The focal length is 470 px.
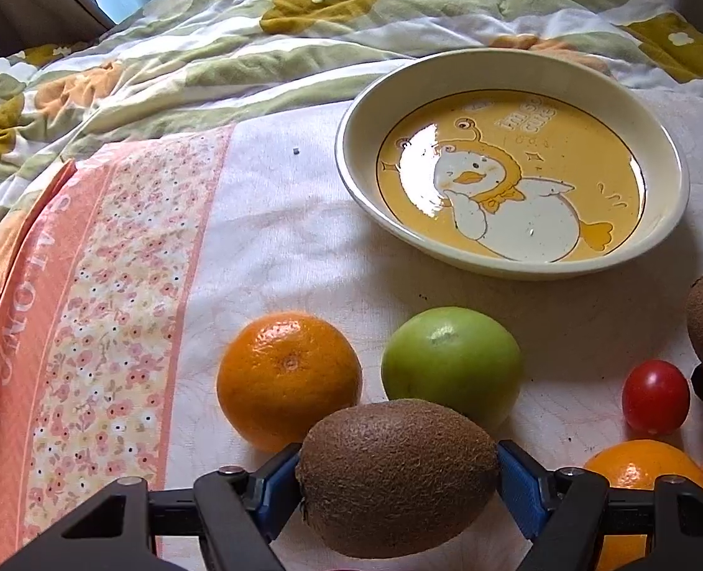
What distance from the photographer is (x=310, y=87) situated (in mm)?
668

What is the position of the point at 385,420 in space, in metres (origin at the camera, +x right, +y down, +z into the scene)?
(0.009, 0.037, 0.124)

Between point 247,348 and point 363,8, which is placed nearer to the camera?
point 247,348

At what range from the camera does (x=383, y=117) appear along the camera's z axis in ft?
0.946

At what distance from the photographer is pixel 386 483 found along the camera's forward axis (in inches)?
4.46

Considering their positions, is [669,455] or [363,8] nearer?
[669,455]

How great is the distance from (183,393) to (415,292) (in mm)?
129

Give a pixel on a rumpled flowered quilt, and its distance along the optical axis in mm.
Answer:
[222,40], 834 mm

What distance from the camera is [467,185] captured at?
257mm

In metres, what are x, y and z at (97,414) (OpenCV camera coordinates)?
(-0.146, 0.067, 0.228)

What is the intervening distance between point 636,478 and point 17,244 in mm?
417

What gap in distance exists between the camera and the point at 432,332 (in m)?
0.165

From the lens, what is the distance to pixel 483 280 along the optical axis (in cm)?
22.7

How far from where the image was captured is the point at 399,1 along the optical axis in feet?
2.360

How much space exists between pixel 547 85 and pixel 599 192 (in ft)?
0.331

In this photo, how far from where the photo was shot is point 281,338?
177mm

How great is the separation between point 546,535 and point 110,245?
32.2cm

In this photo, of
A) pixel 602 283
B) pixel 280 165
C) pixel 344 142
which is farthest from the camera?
pixel 280 165
